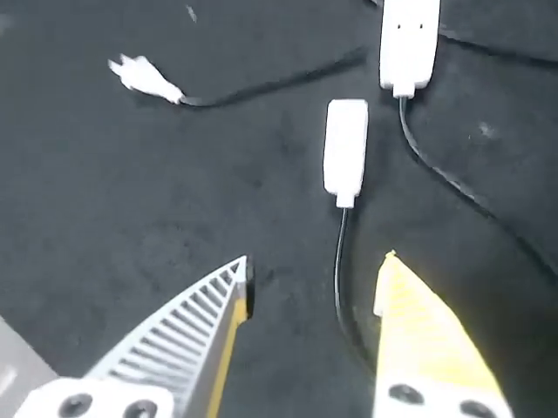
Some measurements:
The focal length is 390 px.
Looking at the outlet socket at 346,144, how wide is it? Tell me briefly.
Measured across, the outlet socket at 346,144 comes to 21mm.
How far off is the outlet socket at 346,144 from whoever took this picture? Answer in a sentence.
The image puts the outlet socket at 346,144 at a depth of 204mm.
